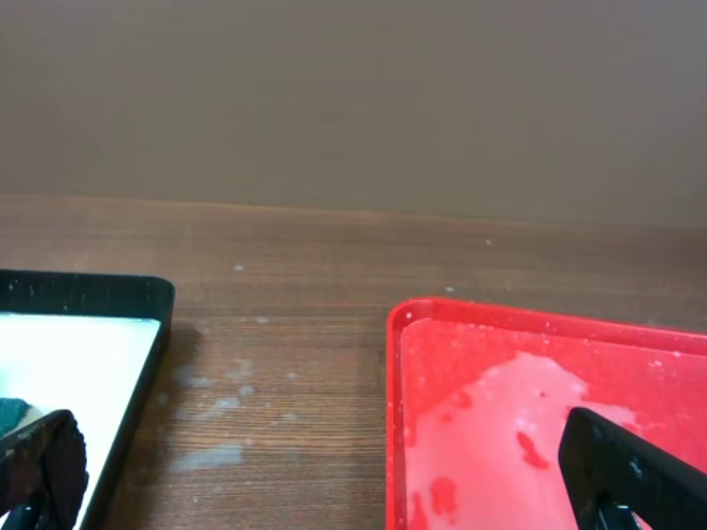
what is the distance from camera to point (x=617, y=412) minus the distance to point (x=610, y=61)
-20.4cm

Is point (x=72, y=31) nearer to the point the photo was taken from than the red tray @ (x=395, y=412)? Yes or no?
No

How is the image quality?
The image is somewhat soft, with bright, washed-out white at the left.

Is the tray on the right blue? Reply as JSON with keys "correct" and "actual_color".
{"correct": false, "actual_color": "red"}

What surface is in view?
A brown wood-grain tabletop

